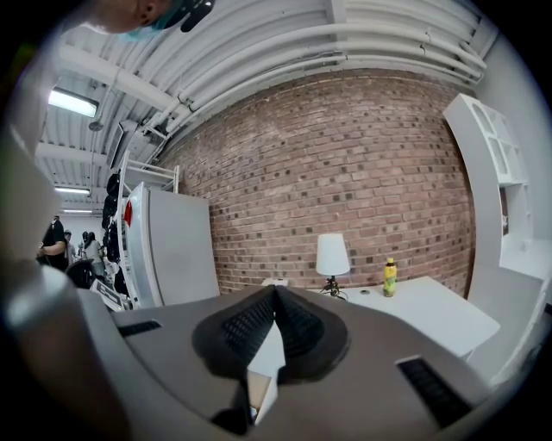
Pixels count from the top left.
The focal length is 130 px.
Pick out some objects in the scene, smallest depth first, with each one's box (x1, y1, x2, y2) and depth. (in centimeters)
- yellow bottle: [384, 258, 397, 297]; 51.1 cm
- white table lamp: [317, 233, 350, 298]; 53.2 cm

